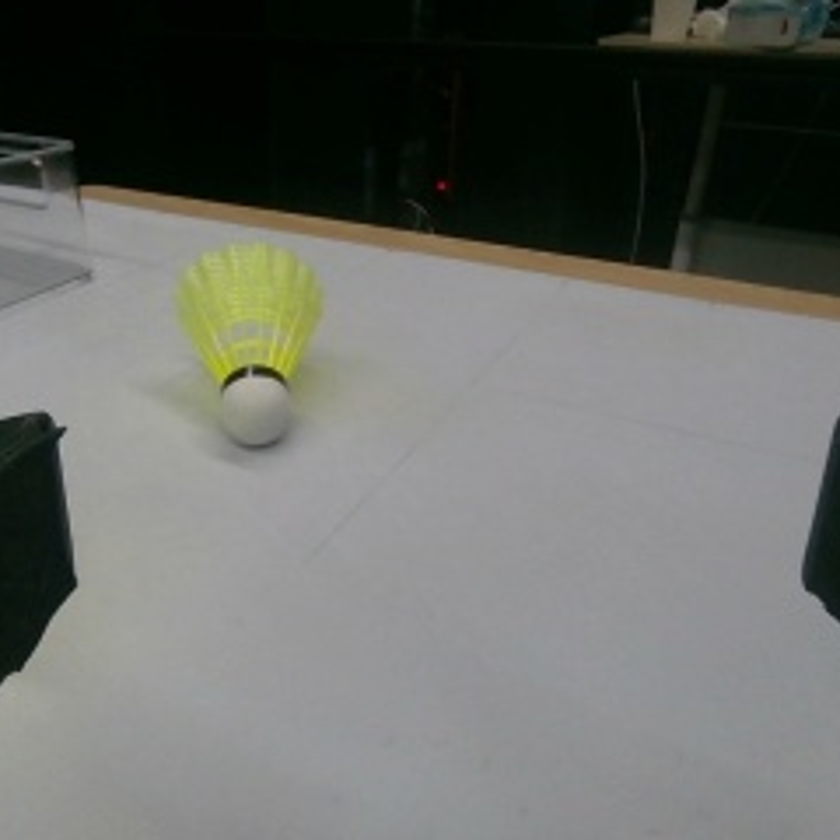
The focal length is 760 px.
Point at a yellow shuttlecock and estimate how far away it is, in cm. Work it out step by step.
Position in the image: (246, 288)
Edge pixels: (194, 343), (306, 343)
Size in the image = 306 - 194 = 112 px
Actual size ≈ 4.5 cm
Depth = focal length · actual size / size in the image = 760 · 4.5 / 112 = 30.5 cm
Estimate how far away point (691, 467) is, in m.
0.28
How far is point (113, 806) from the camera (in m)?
0.17
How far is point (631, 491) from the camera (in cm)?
26.8
